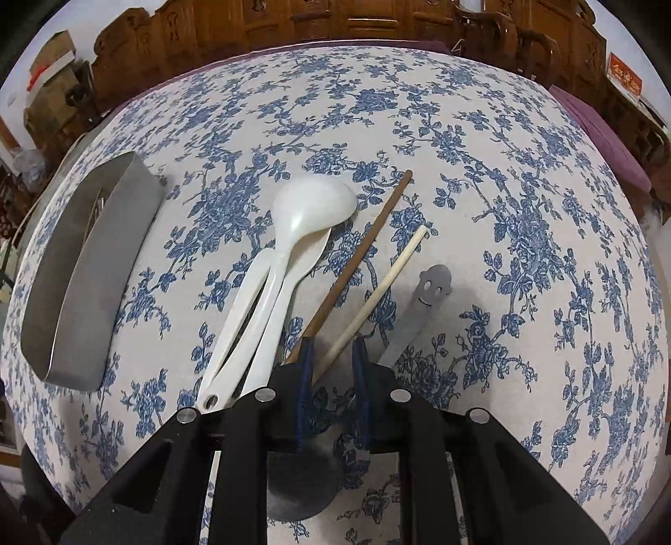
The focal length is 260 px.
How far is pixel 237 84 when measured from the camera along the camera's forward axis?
11.79 inches

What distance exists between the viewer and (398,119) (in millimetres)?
208

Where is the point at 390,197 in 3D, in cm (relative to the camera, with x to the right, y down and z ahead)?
(3.8, -5.8, 16.7)

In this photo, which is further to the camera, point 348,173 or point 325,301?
point 348,173

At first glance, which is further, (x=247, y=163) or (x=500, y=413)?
(x=247, y=163)

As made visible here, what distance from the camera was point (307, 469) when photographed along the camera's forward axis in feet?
0.348

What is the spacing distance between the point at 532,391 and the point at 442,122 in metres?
0.242

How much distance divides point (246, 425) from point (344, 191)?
137mm

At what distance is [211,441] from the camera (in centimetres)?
6.2

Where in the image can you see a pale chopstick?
[378, 289]

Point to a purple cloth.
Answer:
(600,138)

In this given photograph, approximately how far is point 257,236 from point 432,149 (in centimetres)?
15.9

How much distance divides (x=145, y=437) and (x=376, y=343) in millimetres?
165

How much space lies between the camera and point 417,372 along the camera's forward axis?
0.122 m

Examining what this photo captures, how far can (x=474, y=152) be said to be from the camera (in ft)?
0.603

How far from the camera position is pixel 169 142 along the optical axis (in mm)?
247

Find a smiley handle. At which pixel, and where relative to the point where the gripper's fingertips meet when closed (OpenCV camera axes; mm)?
(432, 289), offset (55, -33, 9)

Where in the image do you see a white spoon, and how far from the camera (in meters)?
[310, 206], 0.147 meters

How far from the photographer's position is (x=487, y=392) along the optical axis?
112 mm

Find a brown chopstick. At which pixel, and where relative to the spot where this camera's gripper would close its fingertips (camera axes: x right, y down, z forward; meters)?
(361,247), offset (0.015, -0.057, 0.023)

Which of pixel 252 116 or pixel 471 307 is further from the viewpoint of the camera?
pixel 252 116

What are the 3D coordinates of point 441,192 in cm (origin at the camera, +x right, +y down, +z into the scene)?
(7.7, -6.5, 16.7)
